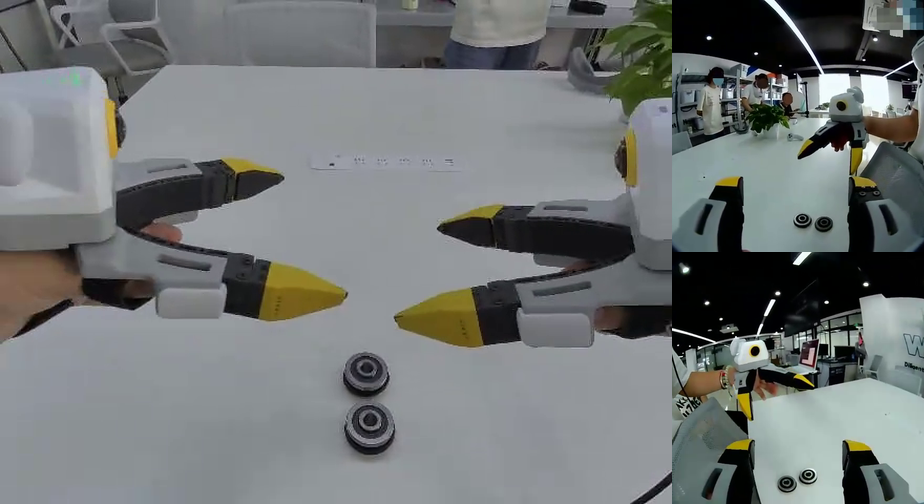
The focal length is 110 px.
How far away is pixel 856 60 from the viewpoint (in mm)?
3865

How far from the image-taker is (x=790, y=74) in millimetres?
5610

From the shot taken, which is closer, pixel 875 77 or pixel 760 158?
pixel 760 158

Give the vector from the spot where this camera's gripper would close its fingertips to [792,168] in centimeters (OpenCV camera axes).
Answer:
(-2.8, 12.9, 35.2)

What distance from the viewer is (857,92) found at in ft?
0.697

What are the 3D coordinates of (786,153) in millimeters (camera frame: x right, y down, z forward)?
(-65, 161, 622)

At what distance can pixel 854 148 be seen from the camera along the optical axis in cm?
19.0

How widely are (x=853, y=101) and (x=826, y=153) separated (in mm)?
447

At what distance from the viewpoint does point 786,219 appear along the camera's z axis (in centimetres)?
21.1

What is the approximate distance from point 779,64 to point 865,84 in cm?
436.9

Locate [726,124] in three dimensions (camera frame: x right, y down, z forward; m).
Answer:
(-1.555, -0.034, 2.048)

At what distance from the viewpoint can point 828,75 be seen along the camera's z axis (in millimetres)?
5258

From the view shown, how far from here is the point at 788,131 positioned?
1.134 m

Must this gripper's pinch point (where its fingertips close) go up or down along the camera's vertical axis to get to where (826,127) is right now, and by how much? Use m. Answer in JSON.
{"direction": "up", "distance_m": 0.056}

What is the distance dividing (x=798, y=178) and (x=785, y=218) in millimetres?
190

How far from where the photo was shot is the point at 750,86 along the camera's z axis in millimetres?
1551

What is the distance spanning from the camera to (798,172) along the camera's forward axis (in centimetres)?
43.4

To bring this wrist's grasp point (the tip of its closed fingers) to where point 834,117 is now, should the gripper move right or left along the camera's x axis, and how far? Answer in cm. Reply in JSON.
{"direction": "right", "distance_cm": 8.2}

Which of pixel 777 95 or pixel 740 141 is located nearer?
pixel 740 141

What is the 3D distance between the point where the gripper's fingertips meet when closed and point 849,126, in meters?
0.174

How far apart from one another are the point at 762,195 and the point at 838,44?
14.660ft

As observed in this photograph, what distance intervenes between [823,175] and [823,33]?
3787 millimetres

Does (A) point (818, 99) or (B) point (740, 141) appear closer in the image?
(B) point (740, 141)

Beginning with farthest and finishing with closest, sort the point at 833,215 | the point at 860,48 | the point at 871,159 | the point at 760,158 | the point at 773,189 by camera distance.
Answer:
the point at 860,48, the point at 760,158, the point at 773,189, the point at 871,159, the point at 833,215

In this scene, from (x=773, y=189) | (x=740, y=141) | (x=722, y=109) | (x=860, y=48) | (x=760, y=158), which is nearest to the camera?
(x=773, y=189)

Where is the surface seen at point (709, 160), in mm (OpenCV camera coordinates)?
(-541, 205, 487)

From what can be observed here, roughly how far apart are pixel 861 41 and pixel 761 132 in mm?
3960
